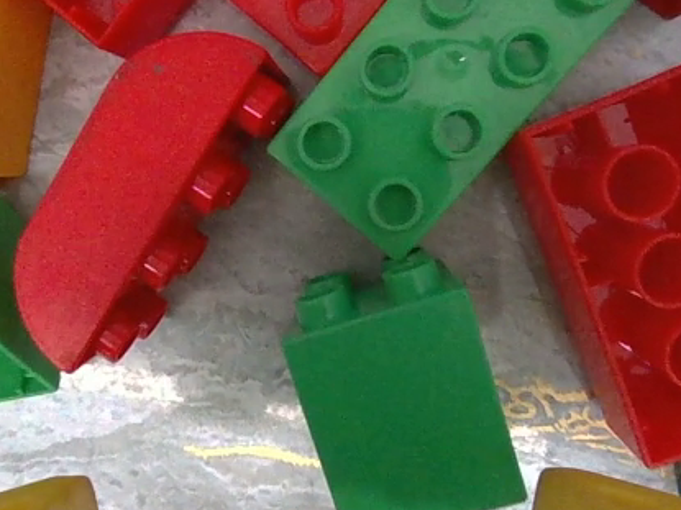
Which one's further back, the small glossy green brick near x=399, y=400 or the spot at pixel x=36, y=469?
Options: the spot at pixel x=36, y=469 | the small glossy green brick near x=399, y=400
the spot at pixel x=36, y=469
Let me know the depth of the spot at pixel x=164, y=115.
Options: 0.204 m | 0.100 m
0.100 m
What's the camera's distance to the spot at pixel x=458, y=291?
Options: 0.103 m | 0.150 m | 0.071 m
0.103 m
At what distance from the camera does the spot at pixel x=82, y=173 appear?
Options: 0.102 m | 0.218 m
0.102 m
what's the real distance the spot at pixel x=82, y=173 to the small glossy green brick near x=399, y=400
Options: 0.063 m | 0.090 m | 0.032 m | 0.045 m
0.063 m
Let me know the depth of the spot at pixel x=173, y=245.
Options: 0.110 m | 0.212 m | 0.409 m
0.110 m
